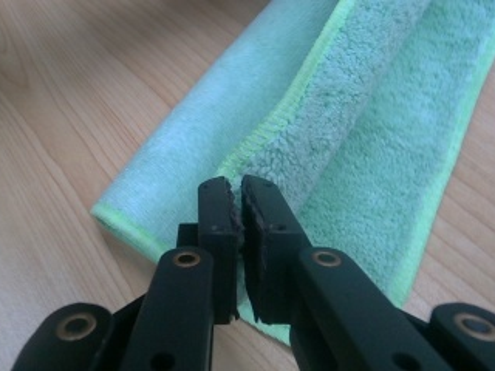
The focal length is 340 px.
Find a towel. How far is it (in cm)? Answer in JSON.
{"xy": [327, 107], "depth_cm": 13.5}
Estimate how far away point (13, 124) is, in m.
0.191
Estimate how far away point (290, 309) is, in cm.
7.6
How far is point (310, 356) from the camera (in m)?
0.065
